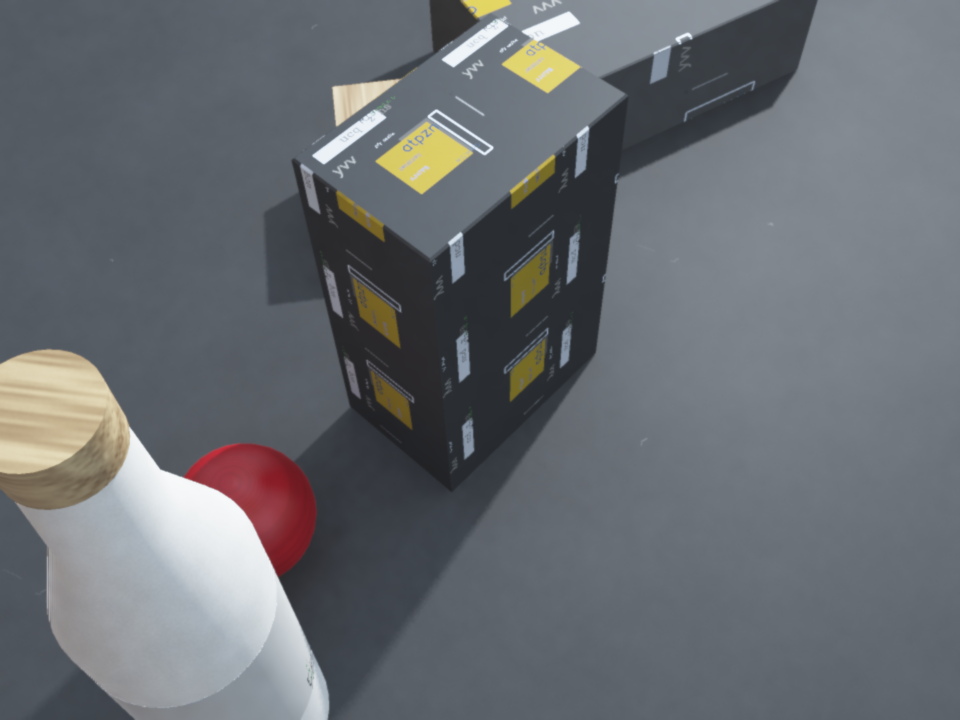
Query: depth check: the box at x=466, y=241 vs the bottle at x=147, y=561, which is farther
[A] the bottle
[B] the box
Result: B
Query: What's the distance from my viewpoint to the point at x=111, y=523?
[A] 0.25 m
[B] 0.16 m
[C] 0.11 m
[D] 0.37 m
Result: A
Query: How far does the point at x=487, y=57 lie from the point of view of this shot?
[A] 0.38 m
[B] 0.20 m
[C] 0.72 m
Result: A
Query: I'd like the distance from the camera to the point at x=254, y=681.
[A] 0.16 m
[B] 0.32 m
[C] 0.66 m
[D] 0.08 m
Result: B
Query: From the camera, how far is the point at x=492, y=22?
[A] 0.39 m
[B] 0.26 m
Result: A
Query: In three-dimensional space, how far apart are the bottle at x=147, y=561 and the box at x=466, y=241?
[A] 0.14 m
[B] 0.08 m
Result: A
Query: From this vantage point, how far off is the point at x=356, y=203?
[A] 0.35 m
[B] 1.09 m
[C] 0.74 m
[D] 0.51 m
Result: A
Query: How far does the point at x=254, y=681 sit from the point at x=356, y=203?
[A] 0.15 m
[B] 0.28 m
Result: A
